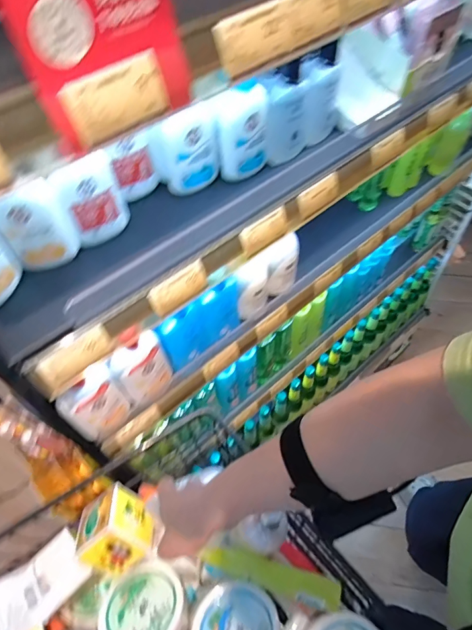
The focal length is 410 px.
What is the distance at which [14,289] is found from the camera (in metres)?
0.421

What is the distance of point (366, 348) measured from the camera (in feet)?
4.025

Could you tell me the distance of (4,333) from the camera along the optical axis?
398mm

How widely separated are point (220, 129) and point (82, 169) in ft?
0.522

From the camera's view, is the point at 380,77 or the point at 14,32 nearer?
the point at 14,32

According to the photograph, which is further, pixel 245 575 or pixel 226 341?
pixel 226 341

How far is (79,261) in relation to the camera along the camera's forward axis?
462mm

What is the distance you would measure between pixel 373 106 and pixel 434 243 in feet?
2.266

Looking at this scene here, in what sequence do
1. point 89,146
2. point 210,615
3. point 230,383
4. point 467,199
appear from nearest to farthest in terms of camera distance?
point 89,146 < point 210,615 < point 230,383 < point 467,199

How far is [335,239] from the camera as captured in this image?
769 mm

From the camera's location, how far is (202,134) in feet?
1.510

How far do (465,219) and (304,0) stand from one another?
103.8cm

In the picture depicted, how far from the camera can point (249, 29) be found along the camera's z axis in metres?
0.312

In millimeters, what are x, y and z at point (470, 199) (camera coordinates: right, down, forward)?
(629, -308, 1083)

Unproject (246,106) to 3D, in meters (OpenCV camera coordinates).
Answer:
(0.013, -0.224, 0.453)

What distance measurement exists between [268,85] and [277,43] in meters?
0.128

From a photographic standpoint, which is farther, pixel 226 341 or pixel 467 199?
pixel 467 199

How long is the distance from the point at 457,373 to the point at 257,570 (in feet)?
1.164

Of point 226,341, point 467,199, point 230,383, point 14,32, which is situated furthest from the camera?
point 467,199

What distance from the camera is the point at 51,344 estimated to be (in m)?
0.388

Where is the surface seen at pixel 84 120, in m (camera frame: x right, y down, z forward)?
(-0.095, -0.122, 0.270)

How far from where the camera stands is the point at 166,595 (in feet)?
1.537

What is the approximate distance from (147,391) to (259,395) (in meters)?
0.371
